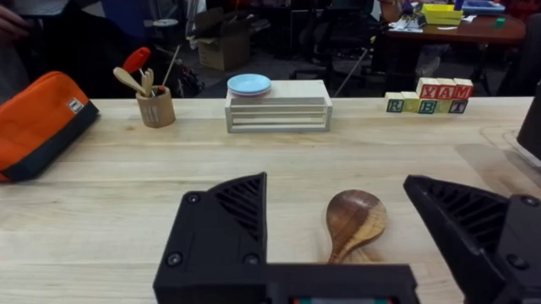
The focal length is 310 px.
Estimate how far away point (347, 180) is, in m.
0.45
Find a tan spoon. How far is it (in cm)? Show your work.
Position in the image: (356, 209)
Edges: (328, 227), (386, 224)
Size in pixels = sqrt((386 - 328)**2 + (227 - 224)**2) = 58 px
Physical size ~ 6.9 cm
Distance = focal length * physical size / size in pixels = 310 * 6.9 / 58 = 36.9 cm
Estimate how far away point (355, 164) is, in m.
0.48
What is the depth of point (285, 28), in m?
3.46
